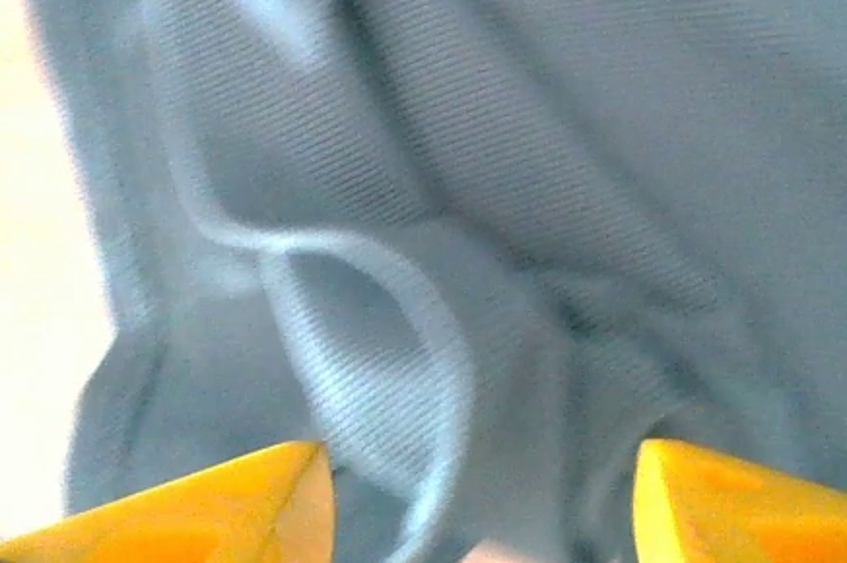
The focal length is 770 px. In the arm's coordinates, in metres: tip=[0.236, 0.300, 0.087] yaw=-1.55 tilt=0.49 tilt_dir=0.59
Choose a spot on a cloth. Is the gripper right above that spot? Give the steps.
Cloth: pixel (552, 96)
Going straight down, the gripper lands at: (573, 343)
Gap right in the image ≈ -0.005 m
Gap up in the image ≈ 0.052 m
Image right, in the arm's axes = (cos(yaw), sin(yaw)) = (cos(-1.55), sin(-1.55)) = (0.021, -1.000)
Image up, in the arm's axes = (-sin(yaw), cos(yaw)) = (1.000, 0.021)
Move = gap right · image right + gap up · image up = -0.005 · (0.021, -1.000) + 0.052 · (1.000, 0.021) = (0.052, 0.006) m
New position = tip + move = (0.236, 0.300) + (0.052, 0.006) = (0.288, 0.306) m
Distance to move = √(0.052² + 0.006²) = 0.052 m
Lined up (within 0.02 m)? 0.052 ≥ 0.02, so no
